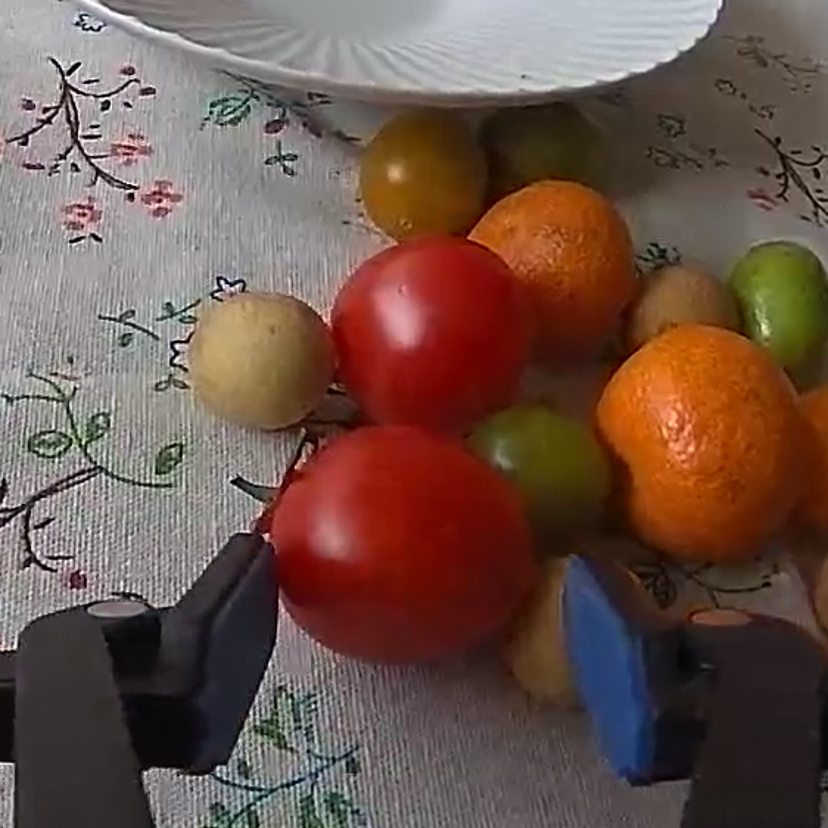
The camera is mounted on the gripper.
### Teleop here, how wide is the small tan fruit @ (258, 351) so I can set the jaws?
26 mm

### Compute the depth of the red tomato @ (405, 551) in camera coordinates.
157 mm

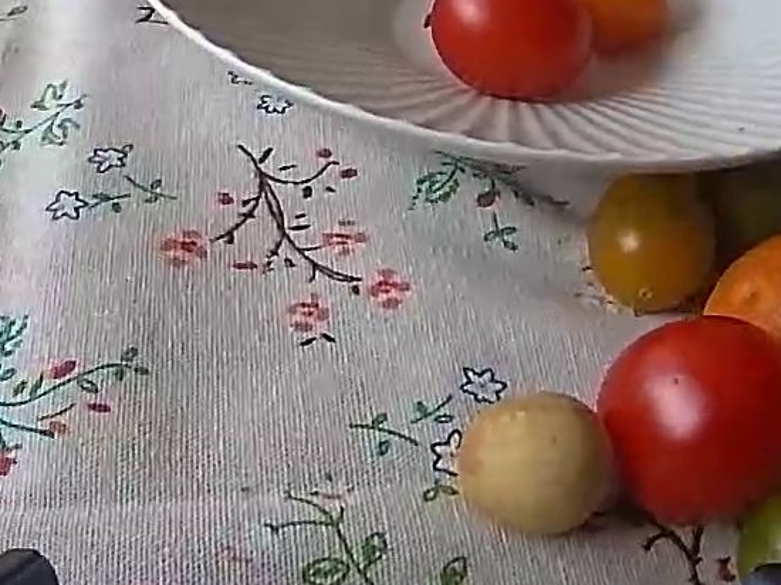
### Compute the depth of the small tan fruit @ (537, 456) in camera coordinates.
172 mm

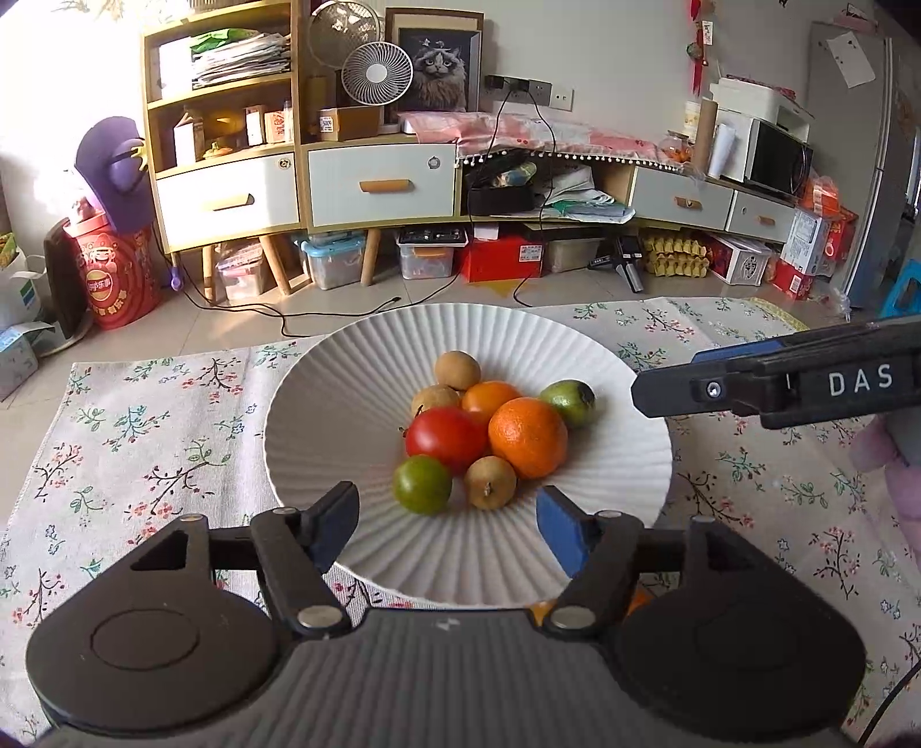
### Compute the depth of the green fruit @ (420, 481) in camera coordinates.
187 mm

